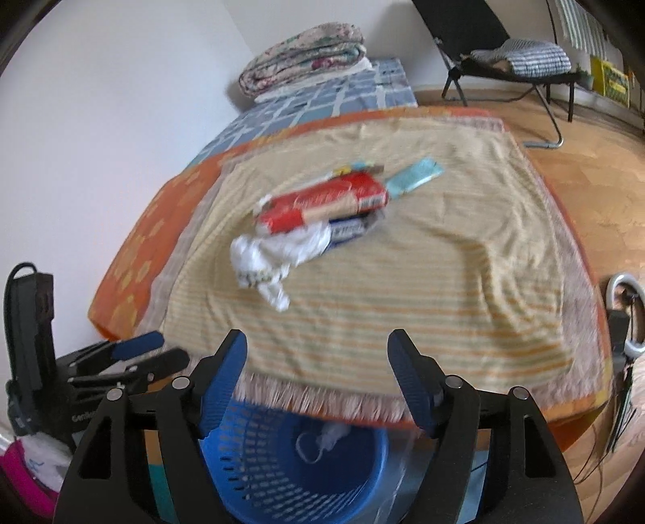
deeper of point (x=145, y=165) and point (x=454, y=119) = point (x=145, y=165)
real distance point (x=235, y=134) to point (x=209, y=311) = 35.2 inches
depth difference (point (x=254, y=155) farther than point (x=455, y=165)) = 8.9 inches
